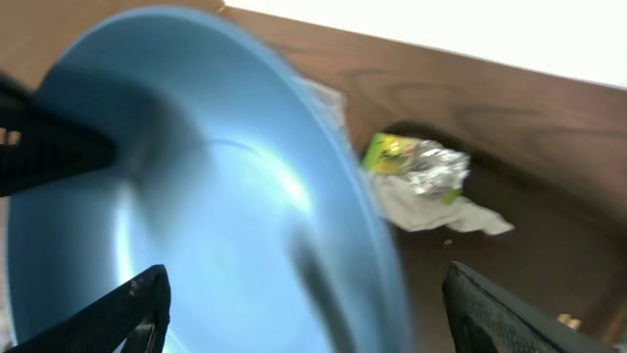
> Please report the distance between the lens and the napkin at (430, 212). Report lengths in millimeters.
Approximately 361 millimeters.
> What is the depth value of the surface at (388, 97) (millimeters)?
Approximately 499 millimeters.
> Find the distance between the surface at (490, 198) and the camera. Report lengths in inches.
Approximately 14.3 inches.
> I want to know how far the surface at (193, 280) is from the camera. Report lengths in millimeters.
Approximately 161 millimeters.
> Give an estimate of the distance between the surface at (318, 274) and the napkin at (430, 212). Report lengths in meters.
Approximately 0.270 meters.
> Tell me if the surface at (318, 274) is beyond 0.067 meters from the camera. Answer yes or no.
Yes.
